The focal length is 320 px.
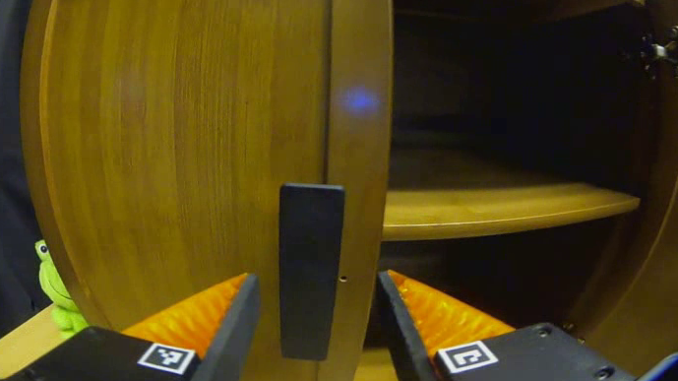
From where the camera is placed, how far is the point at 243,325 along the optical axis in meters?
0.128

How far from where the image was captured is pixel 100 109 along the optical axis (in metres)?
0.158

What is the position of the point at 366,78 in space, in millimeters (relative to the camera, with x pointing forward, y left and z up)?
(160, -16, 69)

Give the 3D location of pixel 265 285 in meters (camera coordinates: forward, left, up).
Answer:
(0.207, 0.049, -0.076)

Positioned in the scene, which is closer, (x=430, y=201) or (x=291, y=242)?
(x=291, y=242)

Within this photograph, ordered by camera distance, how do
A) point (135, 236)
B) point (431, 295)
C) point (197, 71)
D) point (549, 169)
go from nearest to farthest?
point (431, 295)
point (197, 71)
point (135, 236)
point (549, 169)

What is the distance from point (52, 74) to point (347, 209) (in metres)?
0.239

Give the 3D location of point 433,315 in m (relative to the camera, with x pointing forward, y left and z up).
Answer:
(0.108, -0.036, -0.055)

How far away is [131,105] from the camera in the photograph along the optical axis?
0.159m

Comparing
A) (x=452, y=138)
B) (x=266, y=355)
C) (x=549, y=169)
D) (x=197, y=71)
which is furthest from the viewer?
(x=452, y=138)

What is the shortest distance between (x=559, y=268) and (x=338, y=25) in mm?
398

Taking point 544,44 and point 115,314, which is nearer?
point 115,314

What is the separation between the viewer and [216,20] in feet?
0.472

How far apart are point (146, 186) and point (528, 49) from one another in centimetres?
48.9

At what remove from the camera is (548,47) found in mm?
302

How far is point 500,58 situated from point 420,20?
0.157m

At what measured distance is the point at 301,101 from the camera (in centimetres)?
16.5

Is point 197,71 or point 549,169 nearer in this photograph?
point 197,71

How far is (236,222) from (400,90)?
1.255 feet

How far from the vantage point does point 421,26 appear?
43.4 centimetres

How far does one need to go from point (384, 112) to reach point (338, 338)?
0.640 feet

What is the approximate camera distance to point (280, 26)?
14.8 cm

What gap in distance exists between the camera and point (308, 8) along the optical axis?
145mm
